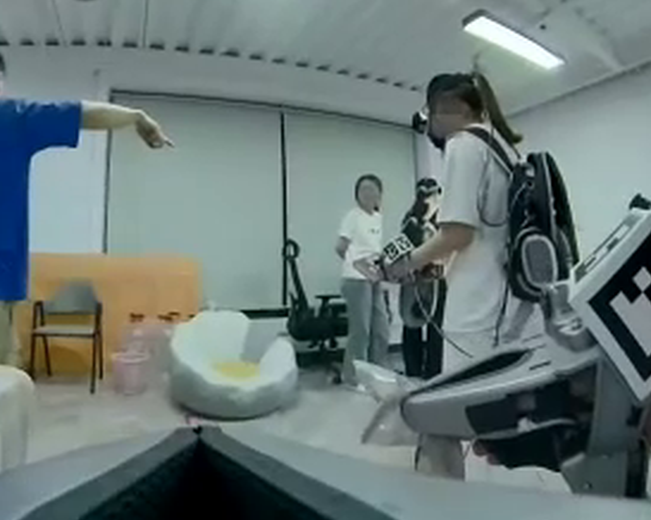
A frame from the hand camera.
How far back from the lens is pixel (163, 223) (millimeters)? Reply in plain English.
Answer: From the lens, pixel (163, 223) is about 2959 millimeters away.
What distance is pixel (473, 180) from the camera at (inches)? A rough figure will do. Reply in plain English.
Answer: The depth of pixel (473, 180) is 42 inches.
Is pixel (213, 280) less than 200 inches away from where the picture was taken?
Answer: yes
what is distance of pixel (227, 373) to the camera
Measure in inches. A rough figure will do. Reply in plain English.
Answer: In camera coordinates, pixel (227, 373) has a depth of 81 inches.
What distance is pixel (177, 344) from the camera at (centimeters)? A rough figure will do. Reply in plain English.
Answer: Along the camera's viewing axis, pixel (177, 344) is 204 centimeters out.
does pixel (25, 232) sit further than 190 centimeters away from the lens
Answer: no
